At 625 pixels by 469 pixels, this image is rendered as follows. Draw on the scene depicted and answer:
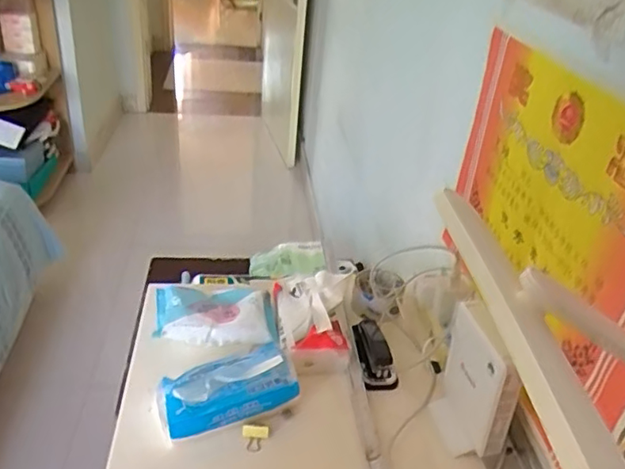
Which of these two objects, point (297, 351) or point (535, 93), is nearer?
point (535, 93)

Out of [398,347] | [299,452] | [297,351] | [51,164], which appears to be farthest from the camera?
[51,164]

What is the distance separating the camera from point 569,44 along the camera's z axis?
24.76 inches

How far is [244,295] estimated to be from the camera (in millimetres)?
886

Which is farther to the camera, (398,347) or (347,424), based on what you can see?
(398,347)

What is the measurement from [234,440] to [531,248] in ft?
1.393

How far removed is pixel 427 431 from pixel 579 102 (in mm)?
429

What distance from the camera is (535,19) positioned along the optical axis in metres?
0.698

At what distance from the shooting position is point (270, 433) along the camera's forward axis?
2.357 ft

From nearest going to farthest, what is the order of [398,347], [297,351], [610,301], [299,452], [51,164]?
[610,301], [299,452], [297,351], [398,347], [51,164]

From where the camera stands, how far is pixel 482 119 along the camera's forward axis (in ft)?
2.745

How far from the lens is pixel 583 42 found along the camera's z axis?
1.987 feet

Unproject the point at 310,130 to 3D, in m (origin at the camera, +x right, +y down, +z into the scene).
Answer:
(-0.010, -0.437, 2.464)

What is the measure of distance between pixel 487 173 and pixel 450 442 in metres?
0.359

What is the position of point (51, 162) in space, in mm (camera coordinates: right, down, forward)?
(-1067, -296, 2378)

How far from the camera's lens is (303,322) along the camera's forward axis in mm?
831

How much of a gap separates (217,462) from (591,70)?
0.596 m

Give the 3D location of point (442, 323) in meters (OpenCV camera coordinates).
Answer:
(0.189, 0.130, 0.859)

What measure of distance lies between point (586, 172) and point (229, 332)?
1.652 feet

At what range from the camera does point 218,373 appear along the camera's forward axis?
73.0 cm

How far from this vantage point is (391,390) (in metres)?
0.800

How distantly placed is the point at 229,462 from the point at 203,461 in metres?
0.032

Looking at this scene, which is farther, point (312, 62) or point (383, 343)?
point (312, 62)
